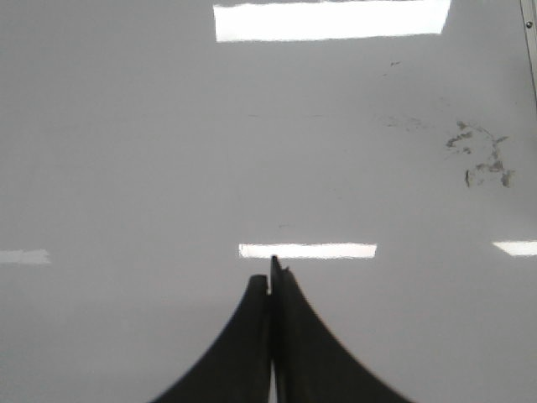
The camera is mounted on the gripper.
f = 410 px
Prompt: Do we move right or left to line up with the board at (127, 151)?
Response: Left

Prompt: How much farther forward along the gripper's pointing direction is the board at (127, 151) than the fingertips?
Response: 25.0 cm

